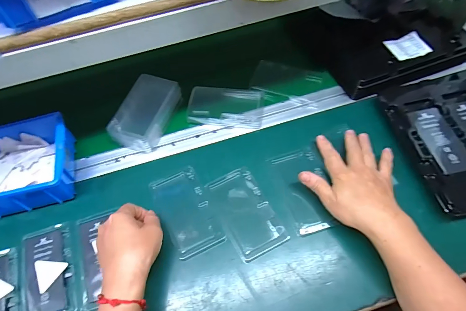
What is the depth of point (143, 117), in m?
0.48
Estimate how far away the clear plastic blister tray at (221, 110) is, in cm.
52.4
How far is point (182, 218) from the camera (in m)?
0.43
